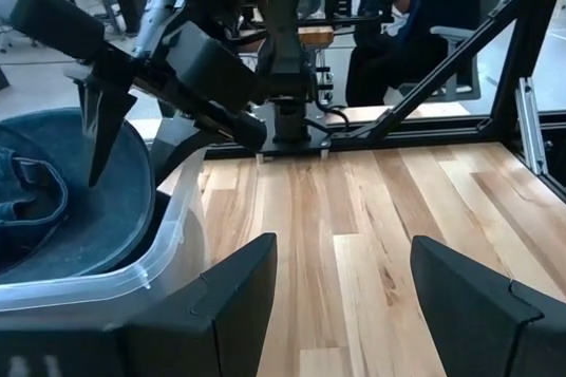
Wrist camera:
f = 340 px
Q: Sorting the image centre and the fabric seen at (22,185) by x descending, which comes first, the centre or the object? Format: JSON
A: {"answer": "the centre"}
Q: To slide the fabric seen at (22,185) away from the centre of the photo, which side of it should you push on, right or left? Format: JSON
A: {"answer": "right"}
